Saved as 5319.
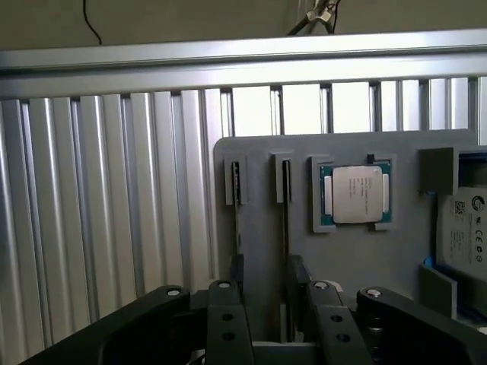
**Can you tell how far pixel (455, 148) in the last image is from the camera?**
19.8 cm

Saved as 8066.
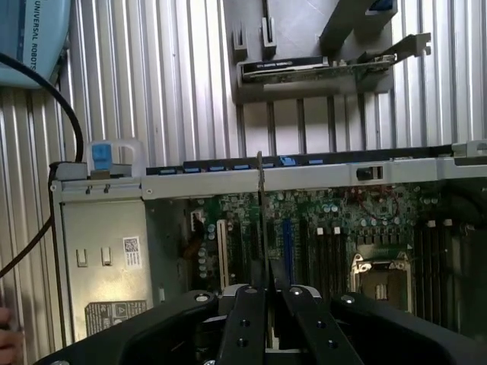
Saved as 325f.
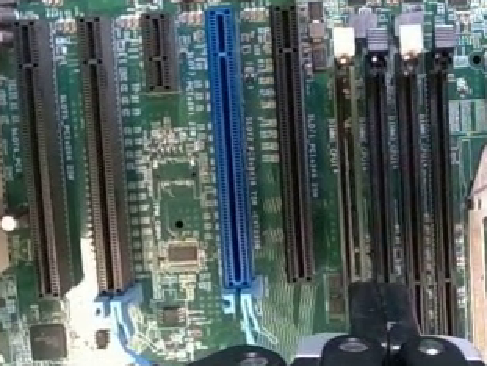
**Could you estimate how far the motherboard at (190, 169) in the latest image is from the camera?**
21.2 cm

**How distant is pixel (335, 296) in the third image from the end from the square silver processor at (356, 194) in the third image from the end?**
13.4 cm

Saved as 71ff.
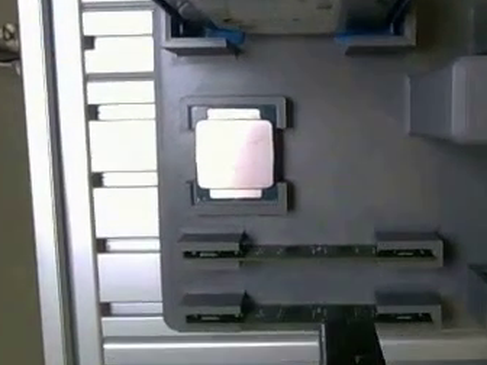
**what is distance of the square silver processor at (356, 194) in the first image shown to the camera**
22.4 cm

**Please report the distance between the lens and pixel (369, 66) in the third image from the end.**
31.6 cm

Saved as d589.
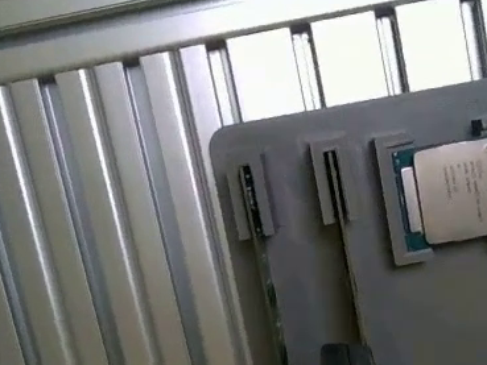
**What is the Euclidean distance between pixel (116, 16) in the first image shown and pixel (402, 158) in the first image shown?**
115.1 cm

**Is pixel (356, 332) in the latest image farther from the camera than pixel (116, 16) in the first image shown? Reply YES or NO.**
NO

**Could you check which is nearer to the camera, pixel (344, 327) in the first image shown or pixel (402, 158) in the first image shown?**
pixel (344, 327) in the first image shown

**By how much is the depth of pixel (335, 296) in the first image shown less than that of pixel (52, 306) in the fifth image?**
15.2 cm

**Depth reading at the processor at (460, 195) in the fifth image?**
21.8 cm

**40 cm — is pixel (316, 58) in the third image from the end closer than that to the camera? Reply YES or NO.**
YES

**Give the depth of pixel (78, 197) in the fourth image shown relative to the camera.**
35.3 cm

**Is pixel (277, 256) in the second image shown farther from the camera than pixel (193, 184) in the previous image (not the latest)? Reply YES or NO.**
YES

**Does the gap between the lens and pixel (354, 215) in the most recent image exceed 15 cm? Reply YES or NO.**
YES

